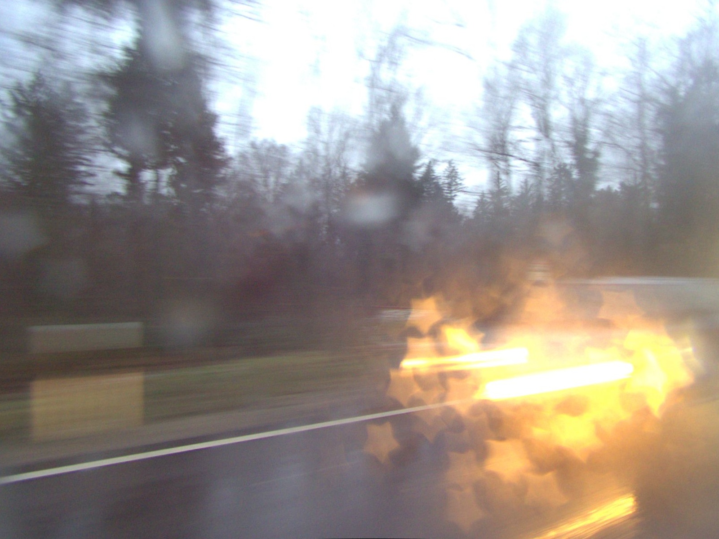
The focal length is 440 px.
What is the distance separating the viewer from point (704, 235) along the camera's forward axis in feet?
73.4

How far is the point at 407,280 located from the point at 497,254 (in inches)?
978

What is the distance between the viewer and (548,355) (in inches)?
206

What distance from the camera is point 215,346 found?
9.36 m

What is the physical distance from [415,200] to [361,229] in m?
20.2

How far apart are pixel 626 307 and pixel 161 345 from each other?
8666 mm

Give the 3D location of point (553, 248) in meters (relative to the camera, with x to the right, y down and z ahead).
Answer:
(12.55, -1.34, 28.15)

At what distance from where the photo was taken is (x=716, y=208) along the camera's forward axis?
1902cm

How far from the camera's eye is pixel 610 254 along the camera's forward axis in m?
24.4

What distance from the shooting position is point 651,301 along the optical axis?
639 centimetres

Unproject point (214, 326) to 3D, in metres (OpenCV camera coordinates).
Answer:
(-3.18, 1.20, 9.82)

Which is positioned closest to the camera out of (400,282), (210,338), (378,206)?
(210,338)

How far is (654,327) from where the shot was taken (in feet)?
15.6

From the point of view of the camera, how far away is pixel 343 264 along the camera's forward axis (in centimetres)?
2520

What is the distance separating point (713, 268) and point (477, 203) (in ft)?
46.7

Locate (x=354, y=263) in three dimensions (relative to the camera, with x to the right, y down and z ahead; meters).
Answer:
(-0.27, -0.31, 26.25)

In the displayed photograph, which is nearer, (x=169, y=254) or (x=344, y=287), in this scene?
(x=169, y=254)

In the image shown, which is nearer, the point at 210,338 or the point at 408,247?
the point at 210,338

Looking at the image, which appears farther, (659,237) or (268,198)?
(659,237)

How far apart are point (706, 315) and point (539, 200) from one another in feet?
59.5

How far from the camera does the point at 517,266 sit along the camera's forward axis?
23349mm

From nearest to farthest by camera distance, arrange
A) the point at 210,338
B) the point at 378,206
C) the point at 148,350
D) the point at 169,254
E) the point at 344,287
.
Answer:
the point at 148,350 < the point at 210,338 < the point at 169,254 < the point at 344,287 < the point at 378,206

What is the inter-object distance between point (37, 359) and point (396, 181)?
132 ft
